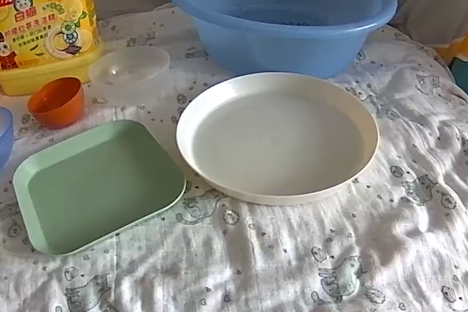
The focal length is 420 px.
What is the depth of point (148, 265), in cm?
31.4
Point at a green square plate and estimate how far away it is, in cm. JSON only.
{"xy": [98, 184], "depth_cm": 37.4}
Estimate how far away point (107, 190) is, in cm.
36.9
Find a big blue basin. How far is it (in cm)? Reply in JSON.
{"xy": [280, 5], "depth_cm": 57.0}
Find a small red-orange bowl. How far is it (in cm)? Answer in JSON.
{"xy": [57, 101], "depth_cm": 44.6}
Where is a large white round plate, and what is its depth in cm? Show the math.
Pixel: (276, 138)
Edges: (176, 139), (378, 139)
Span in pixels = 378 − 176 = 202 px
True span ≈ 19.2 cm
Depth = focal length × true span ÷ span in pixels = 420 × 19.2 ÷ 202 = 39.9 cm
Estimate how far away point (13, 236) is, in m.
0.338
